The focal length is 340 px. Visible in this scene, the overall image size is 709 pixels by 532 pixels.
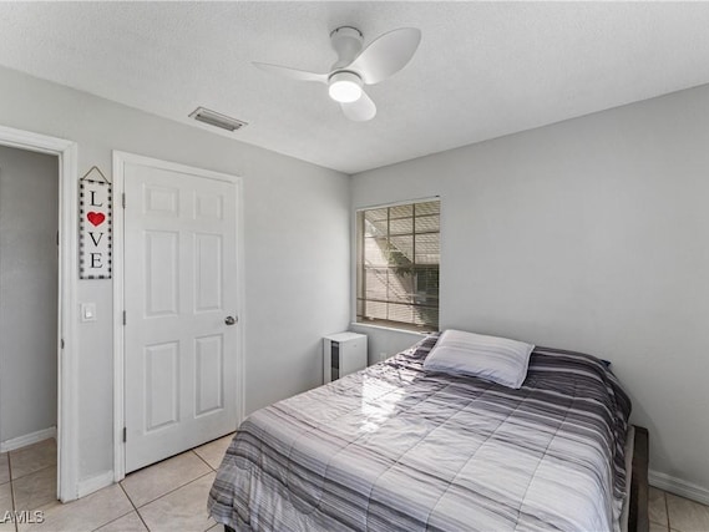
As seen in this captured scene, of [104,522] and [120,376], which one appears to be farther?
[120,376]

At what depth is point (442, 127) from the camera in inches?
103

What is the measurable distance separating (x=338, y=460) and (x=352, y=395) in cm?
65

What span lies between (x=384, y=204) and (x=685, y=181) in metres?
2.31

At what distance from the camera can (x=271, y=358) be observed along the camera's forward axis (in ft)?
10.3

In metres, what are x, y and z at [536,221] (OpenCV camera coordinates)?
(1.41, -0.35, 2.63)

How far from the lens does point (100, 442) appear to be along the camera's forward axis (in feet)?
7.14

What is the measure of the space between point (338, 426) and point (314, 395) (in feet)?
1.33

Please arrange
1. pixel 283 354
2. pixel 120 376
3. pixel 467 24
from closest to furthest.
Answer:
pixel 467 24 → pixel 120 376 → pixel 283 354

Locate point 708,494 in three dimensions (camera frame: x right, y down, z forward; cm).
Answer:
(207, 133, 197)

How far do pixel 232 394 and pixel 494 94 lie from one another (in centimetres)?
296

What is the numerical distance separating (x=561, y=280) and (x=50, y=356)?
4.09 metres

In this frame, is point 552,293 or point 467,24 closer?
point 467,24

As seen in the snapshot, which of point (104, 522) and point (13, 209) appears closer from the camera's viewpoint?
point (104, 522)

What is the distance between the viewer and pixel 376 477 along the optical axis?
1.30 m

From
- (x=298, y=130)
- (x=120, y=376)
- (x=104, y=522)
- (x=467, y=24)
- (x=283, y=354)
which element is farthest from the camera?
(x=283, y=354)

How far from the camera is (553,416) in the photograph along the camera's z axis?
1.76 m

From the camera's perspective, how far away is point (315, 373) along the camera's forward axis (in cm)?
358

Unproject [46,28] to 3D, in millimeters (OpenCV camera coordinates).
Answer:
(-1400, -1082, 1558)

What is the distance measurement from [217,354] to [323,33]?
7.73 feet

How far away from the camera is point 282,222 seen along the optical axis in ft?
10.6

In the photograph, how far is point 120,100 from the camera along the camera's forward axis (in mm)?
2212

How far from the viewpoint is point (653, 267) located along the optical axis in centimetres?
215
